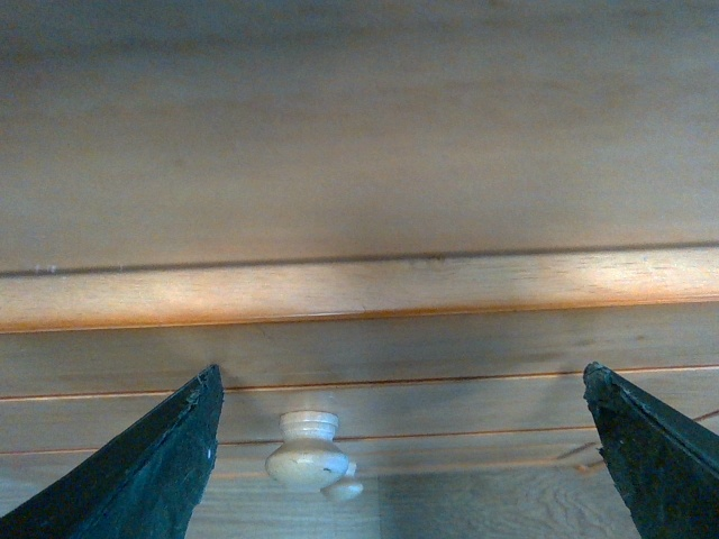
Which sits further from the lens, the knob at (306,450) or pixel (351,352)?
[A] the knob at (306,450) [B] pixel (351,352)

A

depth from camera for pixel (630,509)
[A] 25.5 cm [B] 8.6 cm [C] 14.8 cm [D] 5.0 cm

B

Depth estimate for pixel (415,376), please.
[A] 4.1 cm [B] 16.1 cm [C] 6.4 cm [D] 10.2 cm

D

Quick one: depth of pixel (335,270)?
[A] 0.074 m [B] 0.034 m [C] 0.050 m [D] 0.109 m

A

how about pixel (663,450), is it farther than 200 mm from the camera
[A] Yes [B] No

B

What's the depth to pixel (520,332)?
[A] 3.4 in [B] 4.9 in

A

